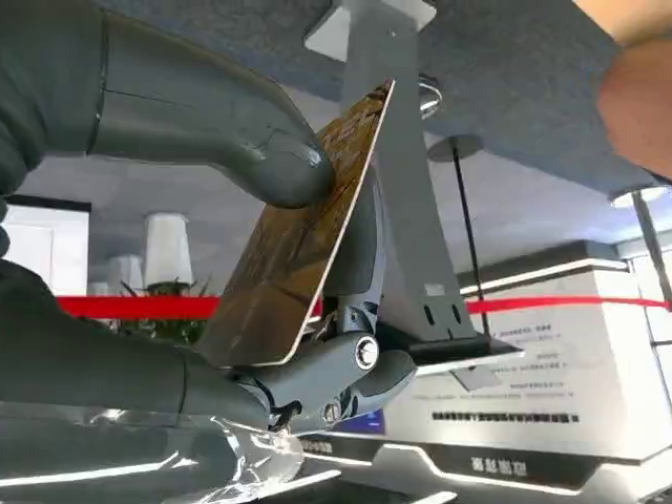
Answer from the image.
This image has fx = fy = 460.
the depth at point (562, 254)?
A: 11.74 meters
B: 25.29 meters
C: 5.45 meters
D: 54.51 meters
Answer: C
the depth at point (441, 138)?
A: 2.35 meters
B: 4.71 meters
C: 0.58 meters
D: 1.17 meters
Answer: A
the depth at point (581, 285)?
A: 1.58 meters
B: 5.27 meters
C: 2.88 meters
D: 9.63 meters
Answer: B
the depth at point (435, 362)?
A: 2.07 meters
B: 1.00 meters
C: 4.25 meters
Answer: B
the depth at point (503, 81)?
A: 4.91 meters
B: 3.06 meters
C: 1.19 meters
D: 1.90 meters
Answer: D
